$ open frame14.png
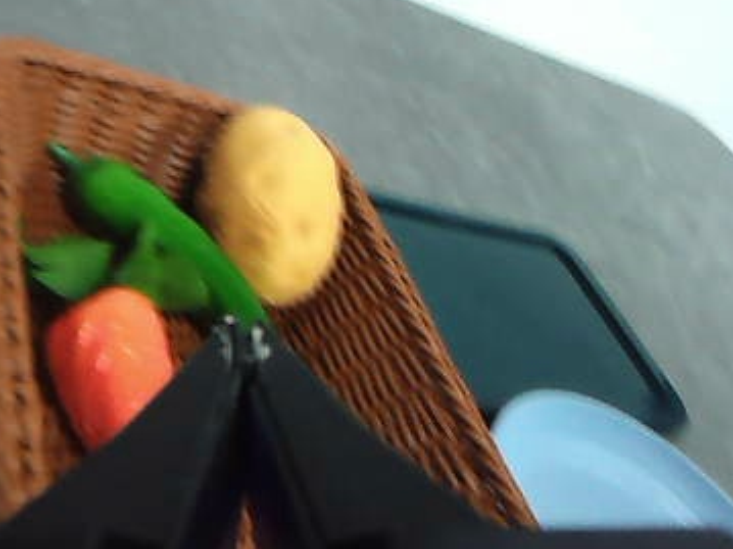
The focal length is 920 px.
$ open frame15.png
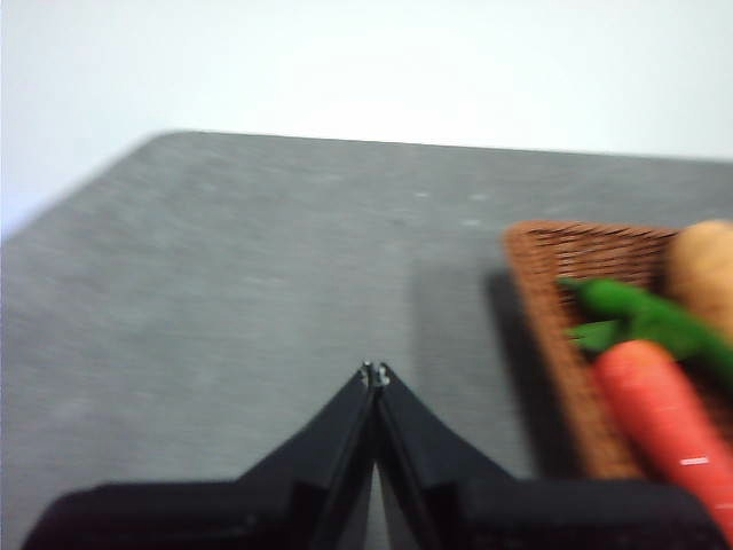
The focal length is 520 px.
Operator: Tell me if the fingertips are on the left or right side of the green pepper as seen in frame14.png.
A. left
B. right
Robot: B.
